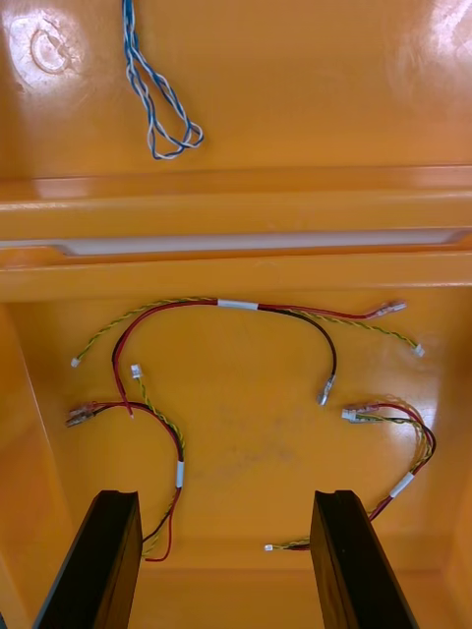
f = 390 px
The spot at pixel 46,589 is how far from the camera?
27.0 centimetres

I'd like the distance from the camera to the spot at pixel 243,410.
25.7 centimetres

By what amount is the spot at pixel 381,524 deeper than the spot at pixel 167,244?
13.7 centimetres

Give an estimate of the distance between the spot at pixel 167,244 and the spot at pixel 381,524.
27.6 centimetres

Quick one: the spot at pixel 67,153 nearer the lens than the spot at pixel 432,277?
No

